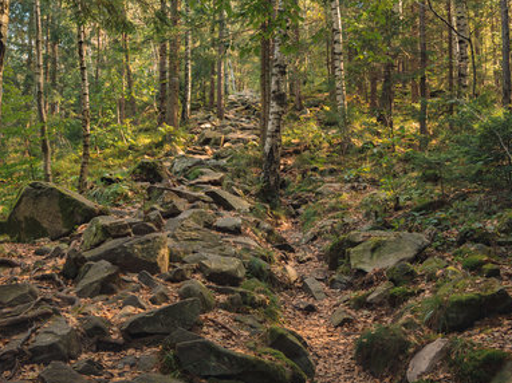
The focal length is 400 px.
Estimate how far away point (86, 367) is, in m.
3.432
